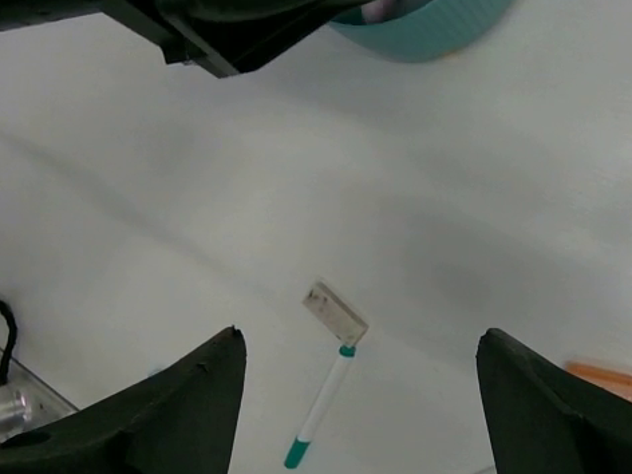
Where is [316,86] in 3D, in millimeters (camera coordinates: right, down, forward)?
(1, -117, 420)

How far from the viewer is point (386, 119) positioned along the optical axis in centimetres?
39.0

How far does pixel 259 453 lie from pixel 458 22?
0.375 meters

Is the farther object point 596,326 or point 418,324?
point 418,324

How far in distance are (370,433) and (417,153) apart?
0.711 ft

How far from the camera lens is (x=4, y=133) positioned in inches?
24.85

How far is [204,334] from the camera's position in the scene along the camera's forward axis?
1.598ft

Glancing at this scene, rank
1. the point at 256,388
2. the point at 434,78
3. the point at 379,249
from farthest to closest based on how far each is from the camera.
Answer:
1. the point at 256,388
2. the point at 379,249
3. the point at 434,78

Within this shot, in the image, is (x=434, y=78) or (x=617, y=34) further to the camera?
(x=434, y=78)

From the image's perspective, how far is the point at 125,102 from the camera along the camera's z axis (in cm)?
53.0

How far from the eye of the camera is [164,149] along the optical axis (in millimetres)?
506

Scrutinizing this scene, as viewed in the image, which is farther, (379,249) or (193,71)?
(193,71)

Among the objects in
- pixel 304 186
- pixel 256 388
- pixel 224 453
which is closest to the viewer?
pixel 224 453

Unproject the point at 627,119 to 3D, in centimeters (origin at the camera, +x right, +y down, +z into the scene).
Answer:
(19.0, -7.2, 30.6)

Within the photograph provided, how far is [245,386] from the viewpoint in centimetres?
46.4

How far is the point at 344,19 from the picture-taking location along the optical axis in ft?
1.019

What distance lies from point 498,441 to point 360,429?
0.991 ft

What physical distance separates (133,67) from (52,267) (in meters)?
0.235

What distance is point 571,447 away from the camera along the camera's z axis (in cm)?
7.7

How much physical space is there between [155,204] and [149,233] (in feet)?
0.096

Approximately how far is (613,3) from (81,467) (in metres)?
0.364

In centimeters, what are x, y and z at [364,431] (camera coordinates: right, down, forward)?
(3.8, 15.3, 40.5)

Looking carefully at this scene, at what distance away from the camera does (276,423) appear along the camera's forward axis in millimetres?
448
